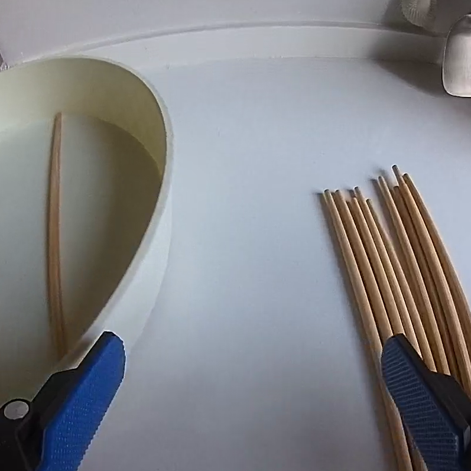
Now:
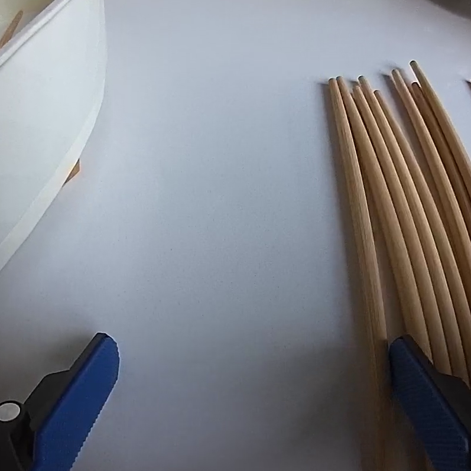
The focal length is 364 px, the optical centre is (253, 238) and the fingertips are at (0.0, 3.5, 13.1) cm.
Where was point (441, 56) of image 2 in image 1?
[418, 150]
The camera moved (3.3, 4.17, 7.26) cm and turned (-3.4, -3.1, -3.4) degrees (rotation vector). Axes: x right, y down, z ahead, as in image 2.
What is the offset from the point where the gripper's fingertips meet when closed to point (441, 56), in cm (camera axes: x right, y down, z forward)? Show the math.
In image 1: (418, 150)
Lens distortion: too large to triangulate
Depth by eye ≈ 20.8 cm
Right of the camera ≈ 13.3 cm
Down from the camera ≈ -12.8 cm
Offset = (right, down, depth) - fingertips = (13.3, -12.8, 20.8) - (0.0, 3.5, 13.1) = (13.3, -16.3, 7.7) cm
Between the fingers? no
